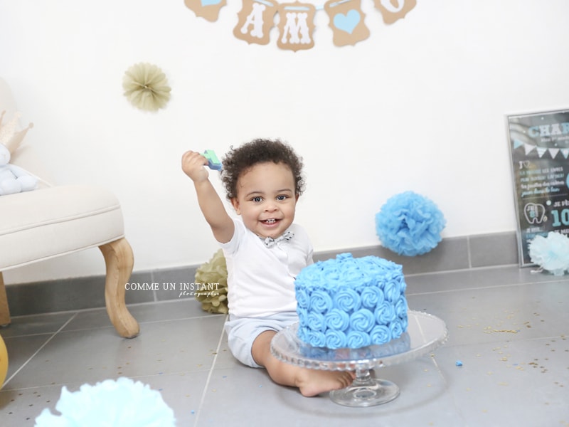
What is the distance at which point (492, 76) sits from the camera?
2369mm

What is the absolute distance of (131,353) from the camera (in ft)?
6.26

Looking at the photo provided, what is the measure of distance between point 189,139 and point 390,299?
1272 millimetres

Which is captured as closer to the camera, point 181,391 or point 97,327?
point 181,391

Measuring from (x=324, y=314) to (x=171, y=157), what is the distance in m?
1.24

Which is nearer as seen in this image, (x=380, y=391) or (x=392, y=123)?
(x=380, y=391)

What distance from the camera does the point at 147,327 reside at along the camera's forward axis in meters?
2.15

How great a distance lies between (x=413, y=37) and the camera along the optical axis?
2351 mm

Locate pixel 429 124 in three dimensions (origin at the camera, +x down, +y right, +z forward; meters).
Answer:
(-0.32, 0.52, 2.39)

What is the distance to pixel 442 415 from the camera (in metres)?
1.30

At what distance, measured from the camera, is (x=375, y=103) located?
7.83ft

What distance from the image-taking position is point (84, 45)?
2.35 metres

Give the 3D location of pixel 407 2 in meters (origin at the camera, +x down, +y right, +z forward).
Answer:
(-0.73, 0.43, 2.33)

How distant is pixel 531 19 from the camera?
2.34 metres

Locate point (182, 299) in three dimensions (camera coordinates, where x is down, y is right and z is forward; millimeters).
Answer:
(319, -379, 2477)

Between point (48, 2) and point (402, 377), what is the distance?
176 cm

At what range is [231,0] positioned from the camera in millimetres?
2326

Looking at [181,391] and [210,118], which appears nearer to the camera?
[181,391]

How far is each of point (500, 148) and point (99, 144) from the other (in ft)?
4.73

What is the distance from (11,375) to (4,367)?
0.97ft

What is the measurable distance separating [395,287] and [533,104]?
1.35 meters
